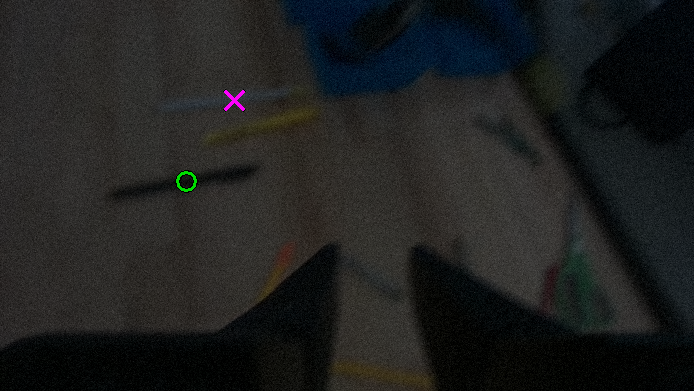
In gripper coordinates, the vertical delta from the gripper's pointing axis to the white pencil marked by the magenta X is 1.9 cm up.
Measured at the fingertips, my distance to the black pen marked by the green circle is 29.8 cm.
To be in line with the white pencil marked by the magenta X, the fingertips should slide 13.9 cm to the left.
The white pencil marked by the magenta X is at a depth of 40.9 cm.
